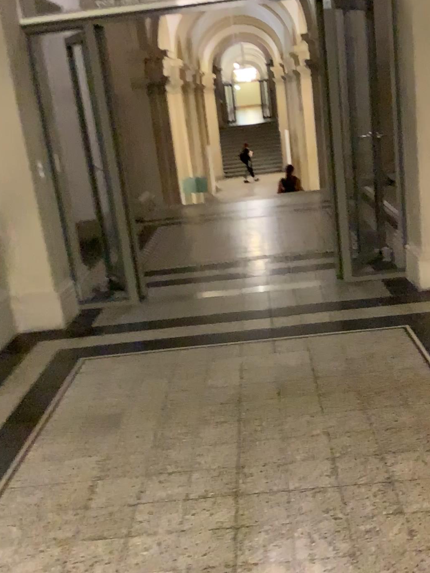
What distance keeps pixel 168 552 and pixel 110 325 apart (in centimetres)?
262

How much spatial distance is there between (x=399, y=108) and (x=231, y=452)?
9.52 ft

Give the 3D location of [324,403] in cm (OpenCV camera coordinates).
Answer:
(55, 58, 330)

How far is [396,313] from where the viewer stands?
4.37m

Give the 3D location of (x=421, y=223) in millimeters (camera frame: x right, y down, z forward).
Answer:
(1460, -449, 4639)

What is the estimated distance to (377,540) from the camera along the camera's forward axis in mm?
2277

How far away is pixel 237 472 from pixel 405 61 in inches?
123

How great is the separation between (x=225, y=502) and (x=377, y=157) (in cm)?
317

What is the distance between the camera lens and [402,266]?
4.88 metres

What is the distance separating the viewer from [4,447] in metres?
3.26

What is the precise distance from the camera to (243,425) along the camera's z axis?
3183 mm

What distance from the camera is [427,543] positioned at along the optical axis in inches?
87.8

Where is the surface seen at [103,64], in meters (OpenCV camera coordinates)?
(-0.83, -1.65, 4.89)

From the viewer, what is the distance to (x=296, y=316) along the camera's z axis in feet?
14.8

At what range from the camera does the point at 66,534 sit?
99.5 inches

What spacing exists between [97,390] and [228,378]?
741 millimetres

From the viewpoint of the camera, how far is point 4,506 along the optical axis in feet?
9.08
